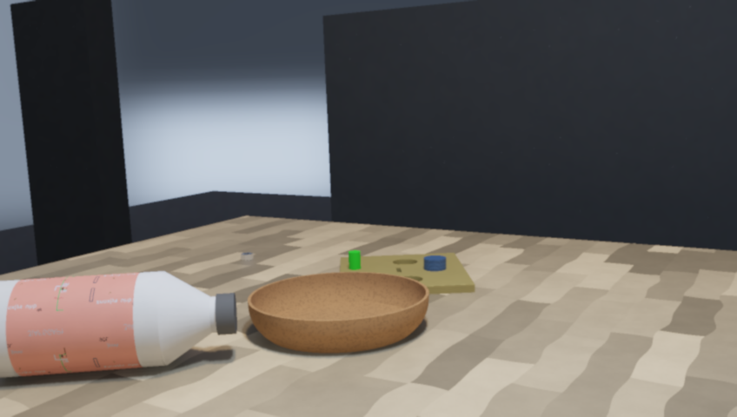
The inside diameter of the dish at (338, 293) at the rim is 142 mm.
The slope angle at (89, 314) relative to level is 63 deg.
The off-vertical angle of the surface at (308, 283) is 7 deg.
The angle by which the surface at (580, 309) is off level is 0 deg.
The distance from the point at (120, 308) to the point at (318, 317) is 176 mm.
